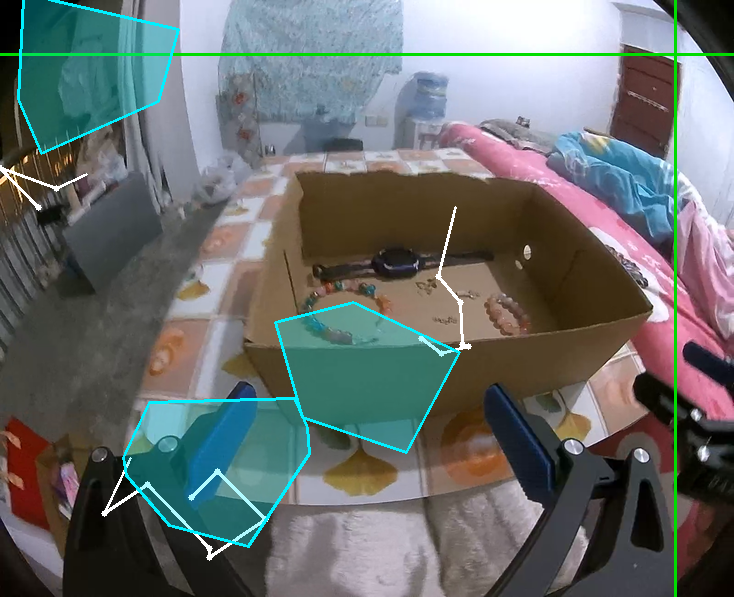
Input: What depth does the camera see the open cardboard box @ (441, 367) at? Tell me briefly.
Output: Roughly 0.145 metres.
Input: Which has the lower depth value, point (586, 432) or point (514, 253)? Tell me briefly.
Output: Point (586, 432) is closer.
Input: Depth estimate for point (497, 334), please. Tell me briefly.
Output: Maybe 0.270 metres.
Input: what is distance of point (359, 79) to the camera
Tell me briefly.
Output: 1.569 metres or so.
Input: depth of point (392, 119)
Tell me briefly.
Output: 1.836 metres or so.
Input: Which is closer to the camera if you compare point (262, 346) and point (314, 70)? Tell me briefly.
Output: Point (262, 346) is nearer.
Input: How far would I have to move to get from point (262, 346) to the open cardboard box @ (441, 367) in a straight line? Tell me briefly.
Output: Around 0.091 metres, point to point.
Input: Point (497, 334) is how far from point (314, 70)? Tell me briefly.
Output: It's about 2.188 metres.
